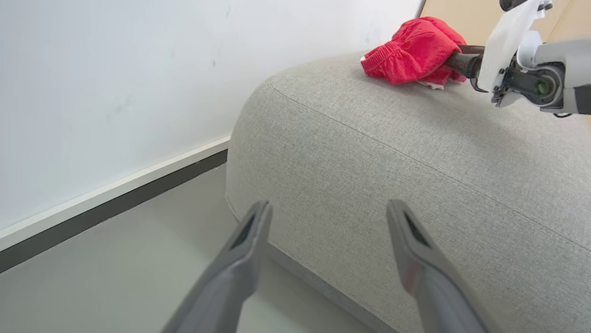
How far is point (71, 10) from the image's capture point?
382mm

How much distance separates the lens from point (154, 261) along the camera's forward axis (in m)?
0.503

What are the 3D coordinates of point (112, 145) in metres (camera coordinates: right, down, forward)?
(-0.309, -0.035, 0.512)

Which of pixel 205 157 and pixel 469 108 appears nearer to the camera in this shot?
pixel 469 108

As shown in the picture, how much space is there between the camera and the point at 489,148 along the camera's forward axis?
30.9 centimetres

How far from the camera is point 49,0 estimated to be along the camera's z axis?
36.0 centimetres

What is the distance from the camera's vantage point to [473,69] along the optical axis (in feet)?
1.125

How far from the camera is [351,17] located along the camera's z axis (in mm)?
956

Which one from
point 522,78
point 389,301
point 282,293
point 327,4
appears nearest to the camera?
point 522,78

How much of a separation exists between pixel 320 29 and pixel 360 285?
2.411 ft

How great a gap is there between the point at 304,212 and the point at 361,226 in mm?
79

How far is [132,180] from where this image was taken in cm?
56.3

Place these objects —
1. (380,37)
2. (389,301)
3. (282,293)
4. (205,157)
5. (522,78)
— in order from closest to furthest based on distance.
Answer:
1. (522,78)
2. (389,301)
3. (282,293)
4. (205,157)
5. (380,37)

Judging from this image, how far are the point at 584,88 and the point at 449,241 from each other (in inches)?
8.13

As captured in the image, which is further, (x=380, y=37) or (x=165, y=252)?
(x=380, y=37)

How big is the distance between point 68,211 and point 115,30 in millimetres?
294

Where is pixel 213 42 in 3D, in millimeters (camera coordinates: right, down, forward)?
(-155, -238, 580)

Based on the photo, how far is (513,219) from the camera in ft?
0.857

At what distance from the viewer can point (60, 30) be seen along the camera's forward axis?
383 millimetres

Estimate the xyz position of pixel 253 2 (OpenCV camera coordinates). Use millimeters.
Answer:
(-83, -335, 611)

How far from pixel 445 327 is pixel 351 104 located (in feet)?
1.044

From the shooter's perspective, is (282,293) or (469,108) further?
(282,293)

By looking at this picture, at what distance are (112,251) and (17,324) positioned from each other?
0.152 m
